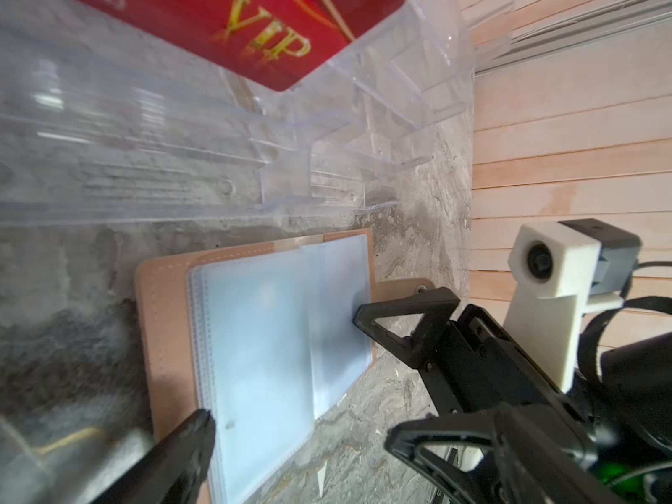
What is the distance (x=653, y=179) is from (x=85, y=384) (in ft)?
2.605

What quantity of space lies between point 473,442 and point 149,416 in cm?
13.3

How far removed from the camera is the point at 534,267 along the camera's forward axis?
13.8 centimetres

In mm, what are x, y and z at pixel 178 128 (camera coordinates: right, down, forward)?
(-56, -42, 106)

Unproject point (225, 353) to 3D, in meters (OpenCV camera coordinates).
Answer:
(-0.045, 0.039, 0.117)

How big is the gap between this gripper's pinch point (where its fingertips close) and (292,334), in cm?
6.2

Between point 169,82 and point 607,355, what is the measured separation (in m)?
0.249

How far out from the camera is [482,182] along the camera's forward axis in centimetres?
65.0

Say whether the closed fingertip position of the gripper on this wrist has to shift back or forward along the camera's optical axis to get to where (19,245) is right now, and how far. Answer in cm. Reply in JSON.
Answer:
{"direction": "back", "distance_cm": 1.8}

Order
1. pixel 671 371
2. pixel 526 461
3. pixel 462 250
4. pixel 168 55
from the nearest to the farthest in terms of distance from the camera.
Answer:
pixel 526 461, pixel 168 55, pixel 671 371, pixel 462 250

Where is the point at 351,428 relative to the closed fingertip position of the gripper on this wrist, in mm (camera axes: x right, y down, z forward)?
(7, 72, 115)

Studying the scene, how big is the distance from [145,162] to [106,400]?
0.234ft

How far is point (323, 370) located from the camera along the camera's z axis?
168mm

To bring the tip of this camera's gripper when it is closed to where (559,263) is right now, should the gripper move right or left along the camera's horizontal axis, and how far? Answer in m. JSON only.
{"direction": "right", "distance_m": 0.096}

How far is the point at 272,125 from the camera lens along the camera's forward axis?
142mm

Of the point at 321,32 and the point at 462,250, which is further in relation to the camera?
the point at 462,250

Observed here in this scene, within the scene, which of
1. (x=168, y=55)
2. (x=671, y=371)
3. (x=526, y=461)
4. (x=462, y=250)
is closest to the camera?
(x=526, y=461)

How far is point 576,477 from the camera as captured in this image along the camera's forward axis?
58 mm

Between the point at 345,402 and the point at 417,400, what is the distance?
0.562 feet

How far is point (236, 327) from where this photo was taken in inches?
4.79

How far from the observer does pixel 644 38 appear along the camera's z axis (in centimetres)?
48.5

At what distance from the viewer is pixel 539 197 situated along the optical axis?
0.590 metres

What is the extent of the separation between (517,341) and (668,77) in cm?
66.8

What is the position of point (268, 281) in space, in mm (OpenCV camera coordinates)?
(-32, 13, 136)

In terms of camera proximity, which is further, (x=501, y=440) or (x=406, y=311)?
(x=406, y=311)

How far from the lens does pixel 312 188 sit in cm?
16.6

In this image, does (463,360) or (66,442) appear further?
(463,360)
